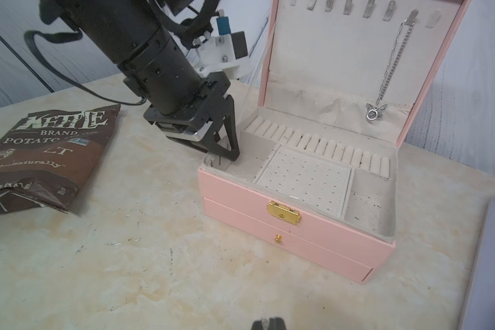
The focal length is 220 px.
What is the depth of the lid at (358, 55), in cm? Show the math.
Physical size ≈ 23.7 cm
Opposite edges: (267, 43), (438, 67)
Size in the image = sqrt((438 - 267)^2 + (67 - 43)^2) = 173 px
Depth = focal length * physical size / size in the image = 220 * 23.7 / 173 = 30.1 cm
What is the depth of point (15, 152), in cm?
33.3
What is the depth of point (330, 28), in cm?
31.3
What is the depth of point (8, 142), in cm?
35.3
